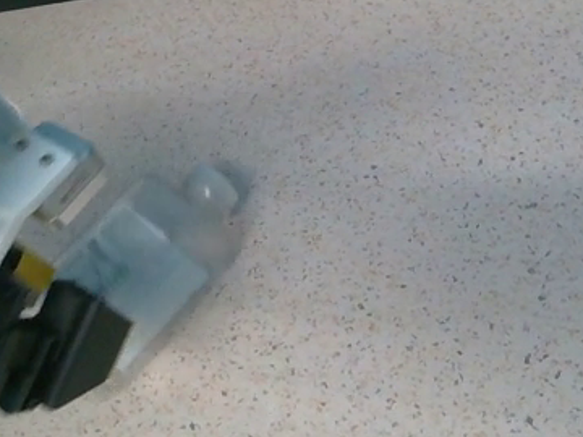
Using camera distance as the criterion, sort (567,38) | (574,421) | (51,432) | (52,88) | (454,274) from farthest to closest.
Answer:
(52,88)
(567,38)
(51,432)
(454,274)
(574,421)

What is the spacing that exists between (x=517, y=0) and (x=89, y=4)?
0.480 m

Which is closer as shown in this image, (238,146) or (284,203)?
(284,203)

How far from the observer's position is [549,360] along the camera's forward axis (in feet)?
1.106

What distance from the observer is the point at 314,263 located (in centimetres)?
41.9

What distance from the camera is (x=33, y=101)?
0.643m

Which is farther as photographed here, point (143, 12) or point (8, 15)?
point (8, 15)

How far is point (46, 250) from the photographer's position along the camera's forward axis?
0.513 m

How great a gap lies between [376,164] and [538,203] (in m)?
0.111

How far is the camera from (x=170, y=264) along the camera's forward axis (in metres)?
0.420

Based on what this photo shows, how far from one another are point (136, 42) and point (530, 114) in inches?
15.73

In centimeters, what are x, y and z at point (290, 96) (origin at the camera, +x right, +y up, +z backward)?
(-0.1, 10.0, -51.5)

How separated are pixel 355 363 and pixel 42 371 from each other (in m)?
0.170

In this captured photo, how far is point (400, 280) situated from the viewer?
1.282ft

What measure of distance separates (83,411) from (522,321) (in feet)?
0.911

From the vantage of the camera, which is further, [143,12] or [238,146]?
[143,12]

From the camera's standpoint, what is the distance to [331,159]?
462 mm

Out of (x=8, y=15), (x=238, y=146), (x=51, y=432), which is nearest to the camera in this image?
(x=51, y=432)

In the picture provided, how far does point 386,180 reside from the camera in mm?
436

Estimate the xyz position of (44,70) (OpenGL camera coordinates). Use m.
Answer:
(-0.268, 0.161, -0.671)

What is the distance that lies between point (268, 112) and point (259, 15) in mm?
133

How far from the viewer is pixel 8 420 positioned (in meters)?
0.434

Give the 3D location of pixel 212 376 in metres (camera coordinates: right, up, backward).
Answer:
(-0.049, -0.097, -0.399)
